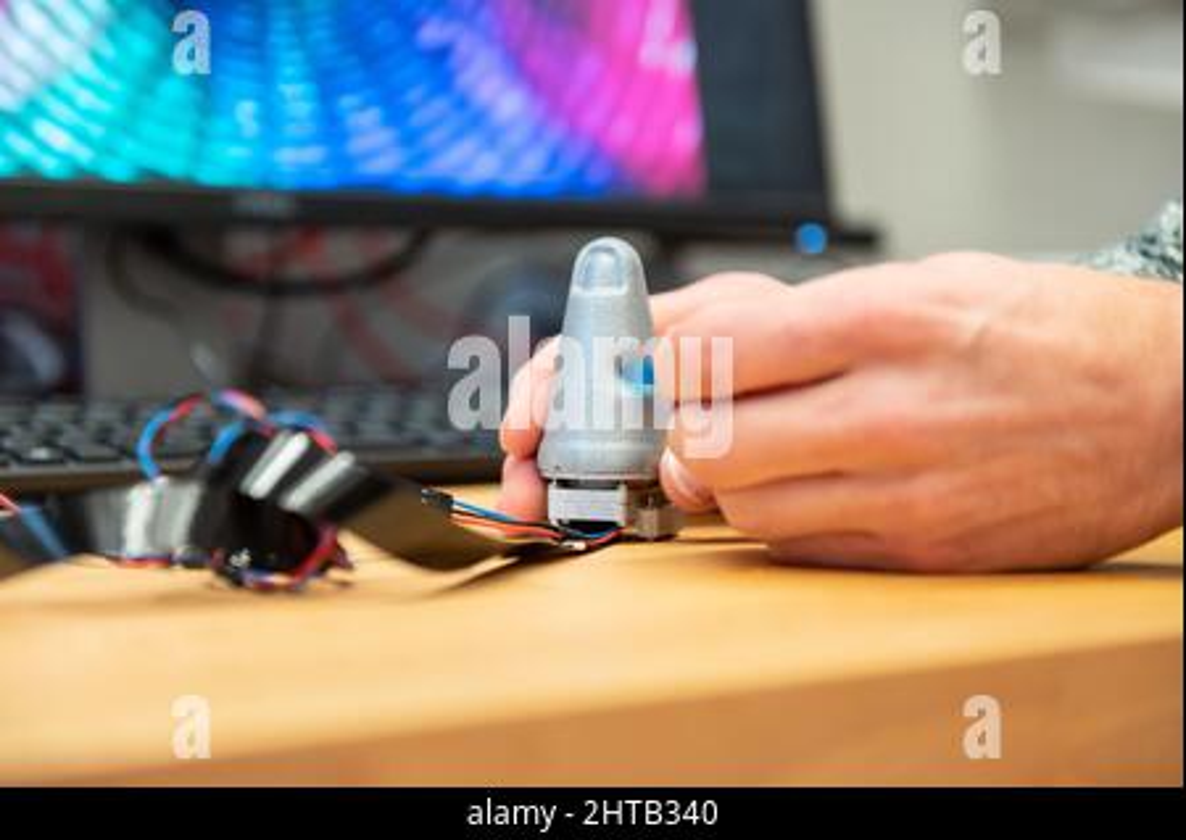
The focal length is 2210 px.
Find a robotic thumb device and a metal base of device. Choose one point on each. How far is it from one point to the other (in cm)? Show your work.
Robotic thumb device: at (607, 404), depth ≈ 62.9 cm
Metal base of device: at (615, 506), depth ≈ 63.2 cm
Difference across the image ≈ 2.9 cm
Depth difference = 63.2 - 62.9 = 0.3 cm
Total distance = √(difference across the image² + depth difference²) = √(2.9² + 0.3²) = 2.9 cm
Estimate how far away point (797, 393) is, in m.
0.558
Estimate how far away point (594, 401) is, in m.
0.630
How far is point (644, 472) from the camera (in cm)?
63.2
